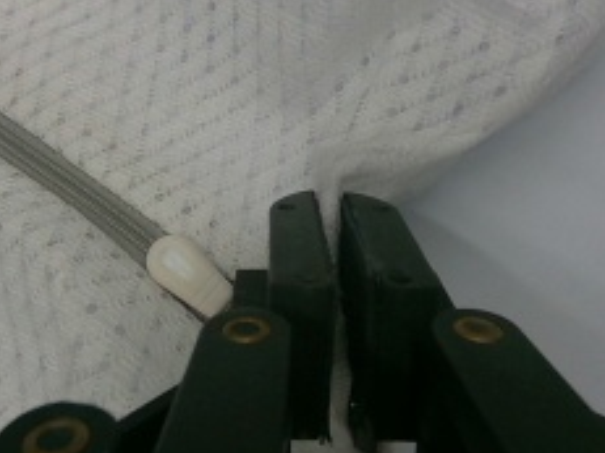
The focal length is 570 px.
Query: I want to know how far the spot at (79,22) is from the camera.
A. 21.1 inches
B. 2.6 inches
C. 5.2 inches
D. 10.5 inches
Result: C
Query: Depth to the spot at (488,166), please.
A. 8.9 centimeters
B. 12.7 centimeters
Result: B
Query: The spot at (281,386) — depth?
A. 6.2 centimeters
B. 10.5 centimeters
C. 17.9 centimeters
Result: A
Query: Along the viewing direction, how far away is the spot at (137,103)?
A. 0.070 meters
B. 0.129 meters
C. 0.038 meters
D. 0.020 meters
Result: B
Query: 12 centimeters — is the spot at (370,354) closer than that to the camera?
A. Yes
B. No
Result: A
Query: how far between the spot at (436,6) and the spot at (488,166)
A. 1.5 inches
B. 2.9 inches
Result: A
